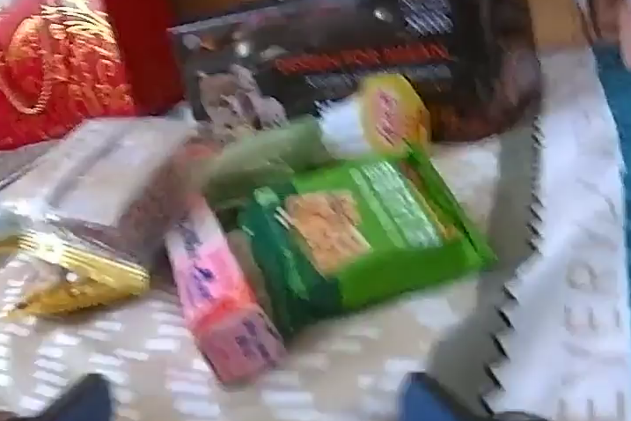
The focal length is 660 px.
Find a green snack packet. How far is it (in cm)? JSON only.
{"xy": [350, 234], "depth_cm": 22.3}
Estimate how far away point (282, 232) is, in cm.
23.1
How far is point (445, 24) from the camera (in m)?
0.308
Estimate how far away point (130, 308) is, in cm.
26.1
